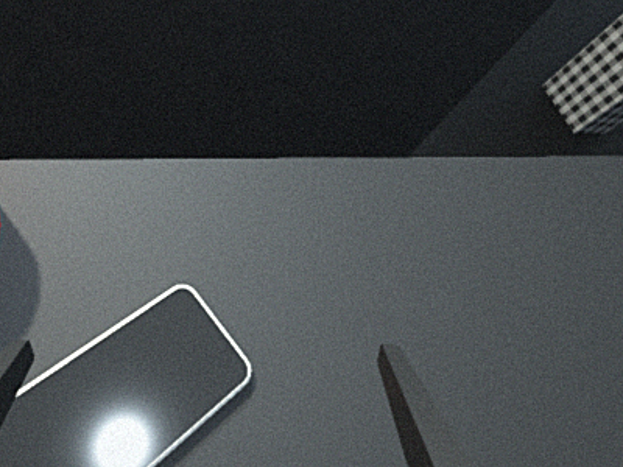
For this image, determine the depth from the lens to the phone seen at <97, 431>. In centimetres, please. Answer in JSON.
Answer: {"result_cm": 19.4}
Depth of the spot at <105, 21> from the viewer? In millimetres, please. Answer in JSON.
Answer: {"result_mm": 532}
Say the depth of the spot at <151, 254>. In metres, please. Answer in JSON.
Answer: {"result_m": 0.251}
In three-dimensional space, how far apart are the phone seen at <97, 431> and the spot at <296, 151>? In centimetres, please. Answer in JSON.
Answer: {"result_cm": 81.1}
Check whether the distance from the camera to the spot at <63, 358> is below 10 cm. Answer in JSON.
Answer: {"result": false}
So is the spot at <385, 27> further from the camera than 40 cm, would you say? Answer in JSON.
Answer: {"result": true}
